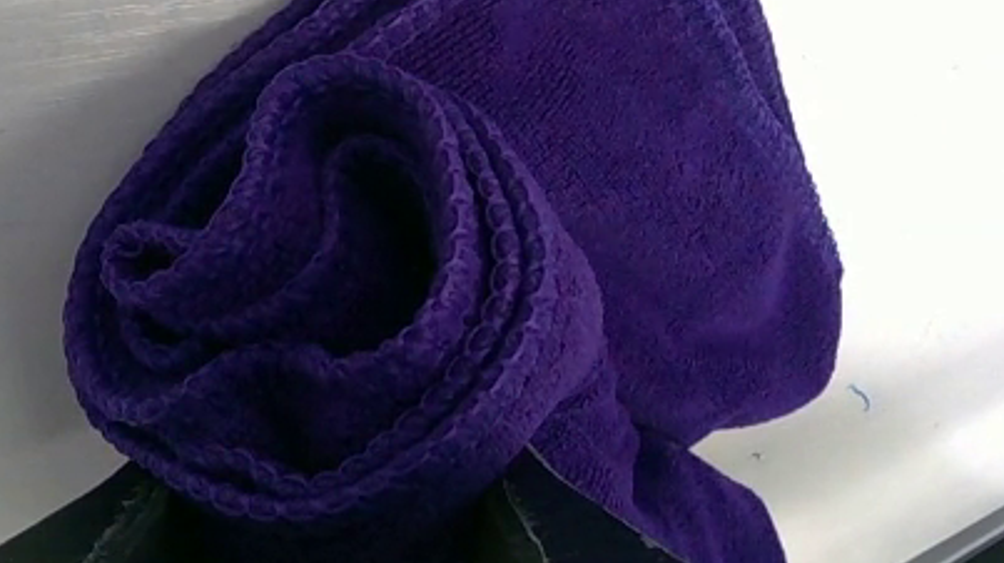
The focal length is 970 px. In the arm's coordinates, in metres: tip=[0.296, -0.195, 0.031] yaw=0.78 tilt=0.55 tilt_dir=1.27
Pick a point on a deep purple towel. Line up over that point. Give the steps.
Deep purple towel: at (459, 240)
Where the gripper would land: (289, 330)
Offset right in the image ≈ 0.003 m
Offset up in the image ≈ 0.043 m
Image right, in the arm's axes = (cos(yaw), sin(yaw)) = (cos(0.78), sin(0.78)) = (0.711, 0.703)
Image up, in the arm's axes = (-sin(yaw), cos(yaw)) = (-0.703, 0.711)
Move = offset right × image right + offset up × image up = 0.003 × (0.711, 0.703) + 0.043 × (-0.703, 0.711) = (-0.028, 0.033) m
Goal = tip + move = (0.296, -0.195) + (-0.028, 0.033) = (0.268, -0.162) m
Distance to move = √((-0.028)² + 0.033²) = 0.043 m
Lined up already (within 0.02 m)? 0.043 ≥ 0.02, so no
